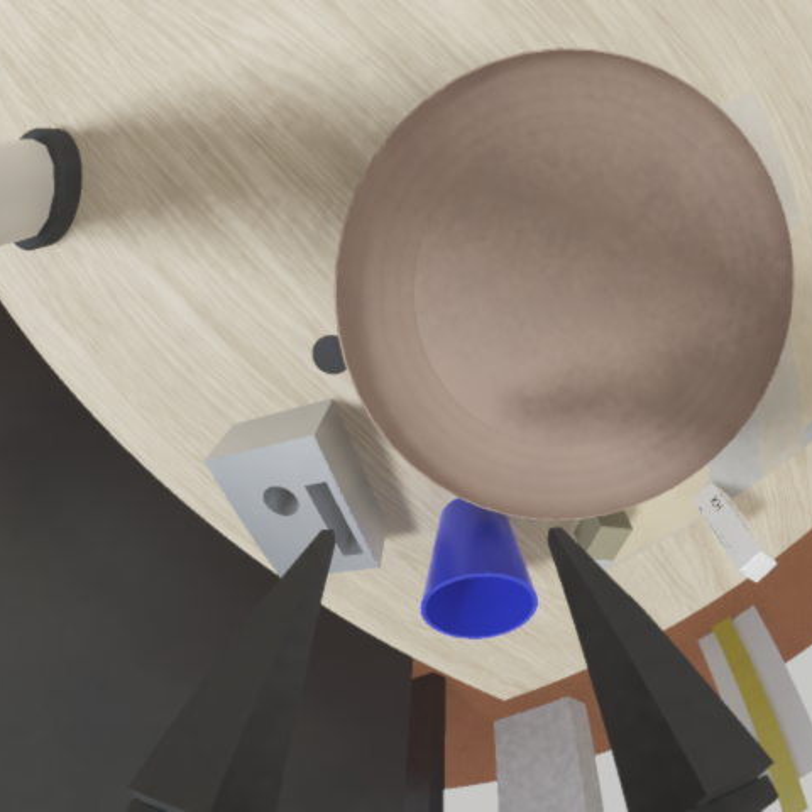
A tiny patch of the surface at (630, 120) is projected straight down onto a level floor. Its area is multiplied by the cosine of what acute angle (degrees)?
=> 28
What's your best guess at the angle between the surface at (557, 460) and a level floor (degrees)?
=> 27
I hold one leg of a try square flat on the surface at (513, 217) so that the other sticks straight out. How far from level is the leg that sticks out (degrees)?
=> 90
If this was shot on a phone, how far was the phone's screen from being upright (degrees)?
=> 62
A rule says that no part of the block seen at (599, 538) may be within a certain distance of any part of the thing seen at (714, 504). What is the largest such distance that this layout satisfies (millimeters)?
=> 67
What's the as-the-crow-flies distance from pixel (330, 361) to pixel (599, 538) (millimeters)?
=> 213
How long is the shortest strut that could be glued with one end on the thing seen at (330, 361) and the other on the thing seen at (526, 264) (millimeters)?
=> 21
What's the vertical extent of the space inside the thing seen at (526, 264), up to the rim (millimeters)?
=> 32
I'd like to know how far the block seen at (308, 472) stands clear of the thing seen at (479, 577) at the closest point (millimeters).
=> 32
